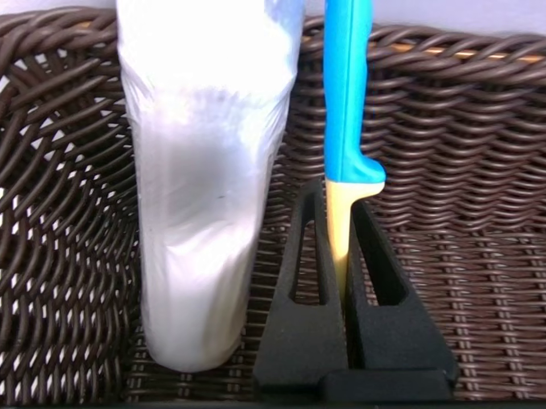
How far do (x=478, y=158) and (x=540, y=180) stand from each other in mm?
38

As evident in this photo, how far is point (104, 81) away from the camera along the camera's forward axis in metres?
0.129

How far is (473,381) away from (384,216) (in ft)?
0.287

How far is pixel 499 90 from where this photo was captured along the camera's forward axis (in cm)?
12.3

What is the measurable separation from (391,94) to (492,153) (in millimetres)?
57

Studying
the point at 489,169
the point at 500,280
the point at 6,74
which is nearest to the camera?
the point at 6,74

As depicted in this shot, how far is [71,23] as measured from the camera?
0.405 ft

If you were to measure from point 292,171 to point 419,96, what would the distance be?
0.215ft

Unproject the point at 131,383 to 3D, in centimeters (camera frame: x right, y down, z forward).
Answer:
(-6.3, 8.0, 16.8)

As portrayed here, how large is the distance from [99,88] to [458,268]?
7.09 inches

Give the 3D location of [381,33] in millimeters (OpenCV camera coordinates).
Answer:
(36, -56, 118)

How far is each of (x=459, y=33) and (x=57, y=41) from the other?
13.0 centimetres

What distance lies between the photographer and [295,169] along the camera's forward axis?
17.0cm

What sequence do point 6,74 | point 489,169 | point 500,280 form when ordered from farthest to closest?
point 500,280 > point 489,169 > point 6,74

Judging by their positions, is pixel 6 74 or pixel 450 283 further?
pixel 450 283

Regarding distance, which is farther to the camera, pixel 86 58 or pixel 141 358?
pixel 141 358

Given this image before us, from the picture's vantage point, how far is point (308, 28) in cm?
12.0

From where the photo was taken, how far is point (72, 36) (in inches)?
4.73

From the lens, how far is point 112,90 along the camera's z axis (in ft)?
0.432

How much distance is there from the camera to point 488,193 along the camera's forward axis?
0.170 metres

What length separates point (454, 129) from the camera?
0.138m

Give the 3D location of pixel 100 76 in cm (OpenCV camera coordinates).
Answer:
(-5.8, -4.3, 12.7)

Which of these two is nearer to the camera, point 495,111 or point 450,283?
point 495,111
